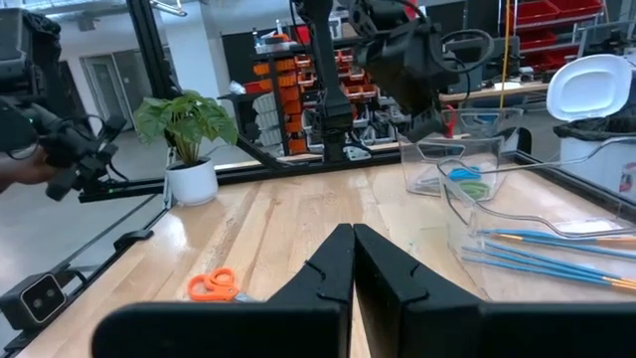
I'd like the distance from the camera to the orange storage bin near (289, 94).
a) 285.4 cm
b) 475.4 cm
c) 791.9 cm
a

